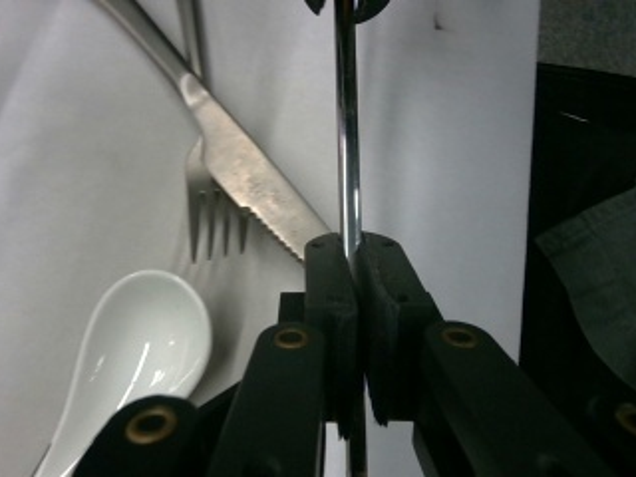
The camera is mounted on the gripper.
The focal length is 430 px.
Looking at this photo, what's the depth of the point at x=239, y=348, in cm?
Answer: 15.5
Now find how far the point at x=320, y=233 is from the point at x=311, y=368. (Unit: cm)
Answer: 9.0
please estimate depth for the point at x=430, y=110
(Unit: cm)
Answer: 18.4
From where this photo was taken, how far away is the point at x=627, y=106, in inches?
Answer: 13.6
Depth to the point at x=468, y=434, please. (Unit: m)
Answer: 0.055
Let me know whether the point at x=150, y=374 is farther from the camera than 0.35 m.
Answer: no
